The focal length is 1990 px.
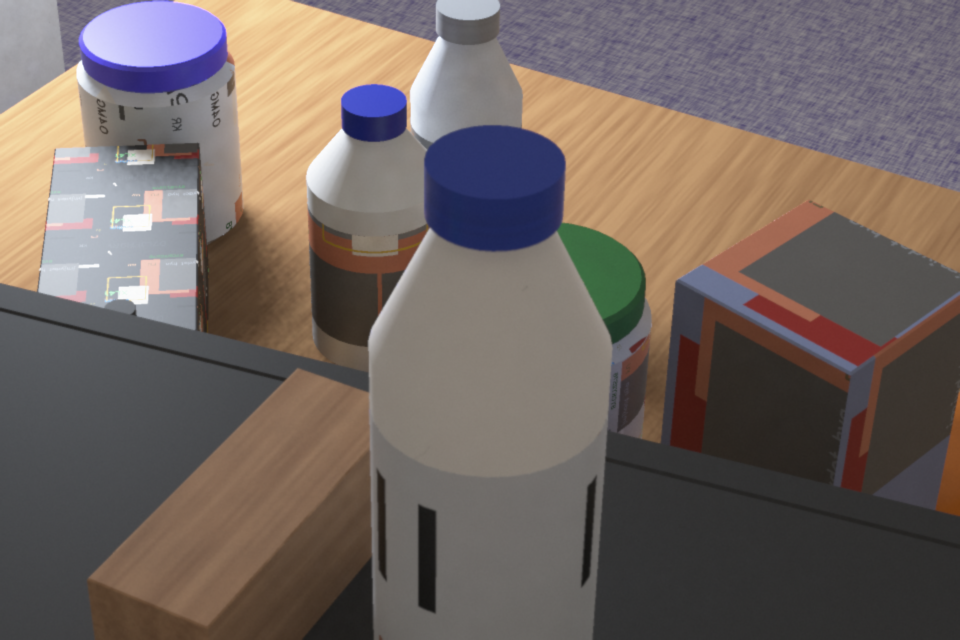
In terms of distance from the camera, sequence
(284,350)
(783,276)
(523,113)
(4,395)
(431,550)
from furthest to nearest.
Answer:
(523,113)
(284,350)
(783,276)
(4,395)
(431,550)

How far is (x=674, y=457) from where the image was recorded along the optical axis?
1.933ft

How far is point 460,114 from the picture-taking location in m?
0.938

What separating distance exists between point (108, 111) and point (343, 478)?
507 mm

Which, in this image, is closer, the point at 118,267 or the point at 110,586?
the point at 110,586

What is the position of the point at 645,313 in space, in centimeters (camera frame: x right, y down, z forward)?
(6.7, -0.3, 80.7)

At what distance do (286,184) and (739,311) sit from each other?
464 mm

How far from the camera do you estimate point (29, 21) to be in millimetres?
1372

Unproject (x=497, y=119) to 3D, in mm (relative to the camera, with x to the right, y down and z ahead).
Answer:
(8, -95, 943)

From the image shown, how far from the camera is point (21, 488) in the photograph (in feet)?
1.880

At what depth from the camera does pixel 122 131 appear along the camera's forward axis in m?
0.986

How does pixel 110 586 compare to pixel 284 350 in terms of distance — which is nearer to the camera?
pixel 110 586

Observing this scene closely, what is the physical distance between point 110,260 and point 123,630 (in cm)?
42.8

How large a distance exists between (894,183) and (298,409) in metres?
0.634

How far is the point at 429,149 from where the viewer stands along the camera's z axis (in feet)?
1.389

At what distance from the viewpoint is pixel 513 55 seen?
2911mm

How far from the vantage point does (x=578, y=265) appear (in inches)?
31.63
